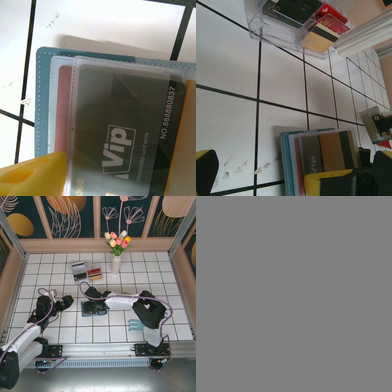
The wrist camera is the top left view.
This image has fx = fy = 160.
to get to the grey VIP card seen at (x=124, y=135), which way does the gripper go and how far on each axis
Report lengths in mm. Roughly is fine. right 0mm, up 16mm, forward 2mm
What depth would a depth sensor at the camera report for the red card seen at (x=63, y=110), in mm? Roughly is fine. roughly 95mm
How far is the red card seen at (x=63, y=110) laterally from where the fingertips are, in mm? Roughly is fine. left 36mm
State the up/down offset of the red card seen at (x=63, y=110) from the gripper's pointing line in the gripper's own frame. Report lengths in mm. Roughly is fine. up 24mm
